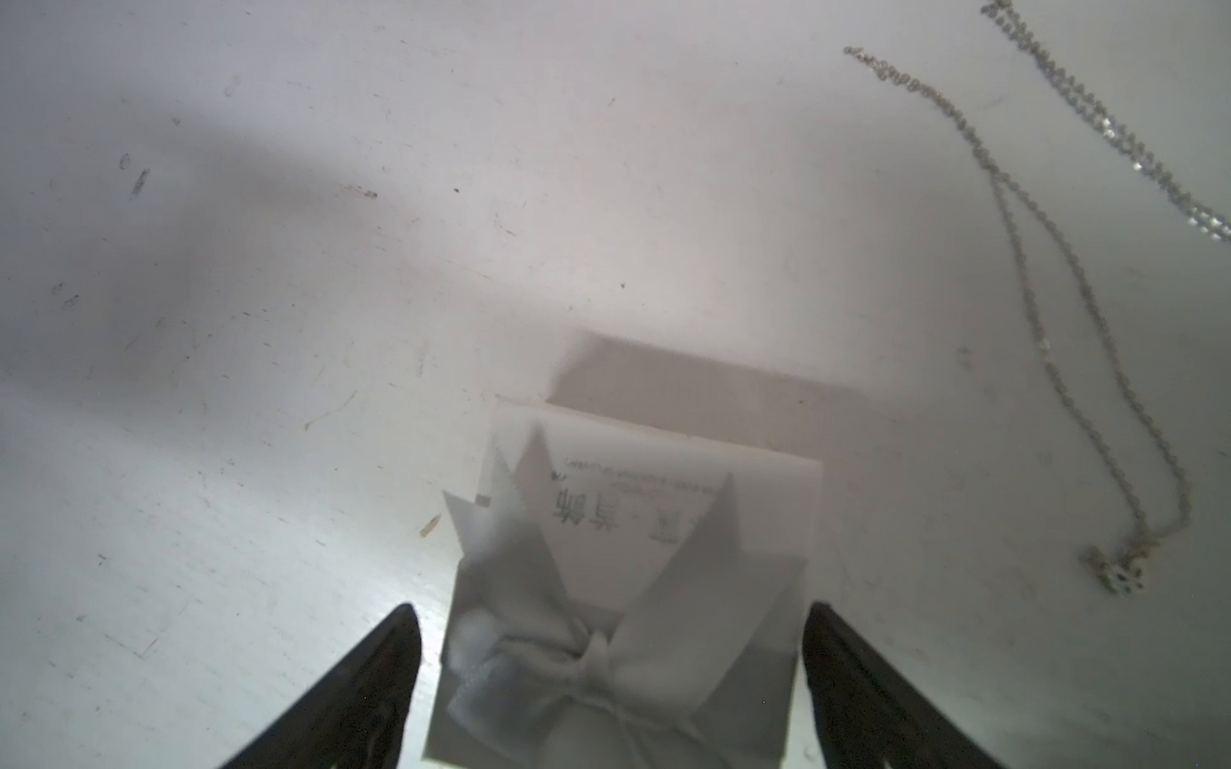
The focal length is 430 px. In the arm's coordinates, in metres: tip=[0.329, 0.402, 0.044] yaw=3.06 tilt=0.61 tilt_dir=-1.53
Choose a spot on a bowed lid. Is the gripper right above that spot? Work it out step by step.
Bowed lid: pixel (639, 532)
Where the gripper would land: (614, 626)
Gap right in the image ≈ 0.005 m
Gap up in the image ≈ 0.020 m
Image right, in the arm's axes = (cos(yaw), sin(yaw)) = (cos(3.06), sin(3.06)) = (-0.997, 0.082)
Image up, in the arm's axes = (-sin(yaw), cos(yaw)) = (-0.082, -0.997)
Move = gap right × image right + gap up × image up = 0.005 × (-0.997, 0.082) + 0.020 × (-0.082, -0.997) = (-0.007, -0.020) m
New position = tip + move = (0.329, 0.402) + (-0.007, -0.020) = (0.322, 0.382) m
Length of the move = √((-0.007)² + (-0.020)²) = 0.021 m
Lined up (within 0.02 m)? 0.021 ≥ 0.02, so no
